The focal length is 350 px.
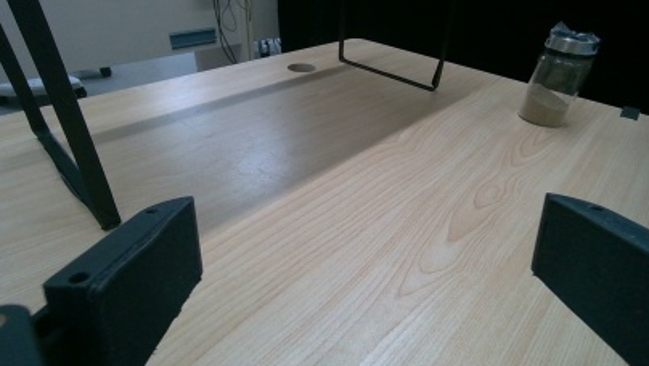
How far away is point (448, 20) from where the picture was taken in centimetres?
55.9

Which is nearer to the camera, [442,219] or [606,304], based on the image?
[606,304]

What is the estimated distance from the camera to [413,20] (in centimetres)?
116.0

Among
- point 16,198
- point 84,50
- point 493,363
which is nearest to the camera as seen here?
point 493,363

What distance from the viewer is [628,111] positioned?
562mm

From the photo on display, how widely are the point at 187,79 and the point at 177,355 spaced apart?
0.507 metres

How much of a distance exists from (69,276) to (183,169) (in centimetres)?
32.6

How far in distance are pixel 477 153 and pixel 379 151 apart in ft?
0.406

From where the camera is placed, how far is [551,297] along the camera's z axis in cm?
25.0

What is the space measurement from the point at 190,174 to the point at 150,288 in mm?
307

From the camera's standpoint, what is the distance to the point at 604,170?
408mm

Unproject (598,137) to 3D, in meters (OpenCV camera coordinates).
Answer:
(0.388, -0.065, 0.485)

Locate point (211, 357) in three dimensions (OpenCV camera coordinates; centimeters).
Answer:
(-6.5, 10.0, 19.9)

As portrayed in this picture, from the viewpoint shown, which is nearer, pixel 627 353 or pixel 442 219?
pixel 627 353

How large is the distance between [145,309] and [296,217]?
0.792ft

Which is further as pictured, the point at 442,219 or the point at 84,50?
the point at 84,50

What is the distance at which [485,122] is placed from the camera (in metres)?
0.505

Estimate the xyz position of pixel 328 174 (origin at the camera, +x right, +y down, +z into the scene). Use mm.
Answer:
(4, -9, 369)

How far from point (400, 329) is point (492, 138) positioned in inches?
13.21

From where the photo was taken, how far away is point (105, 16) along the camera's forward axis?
4.441 ft

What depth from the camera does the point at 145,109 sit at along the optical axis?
487 millimetres

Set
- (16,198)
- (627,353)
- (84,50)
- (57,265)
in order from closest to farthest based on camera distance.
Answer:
(627,353) < (57,265) < (16,198) < (84,50)

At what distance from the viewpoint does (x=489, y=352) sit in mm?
211
